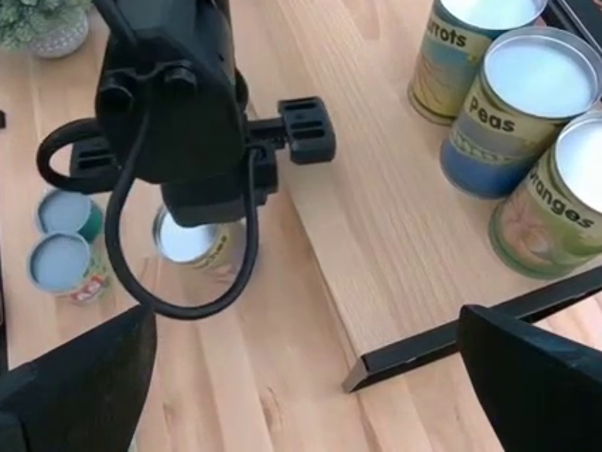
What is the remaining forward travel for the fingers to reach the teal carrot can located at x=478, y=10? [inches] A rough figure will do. Around 9 in
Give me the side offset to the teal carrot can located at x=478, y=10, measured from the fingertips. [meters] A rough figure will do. 0.12 m right
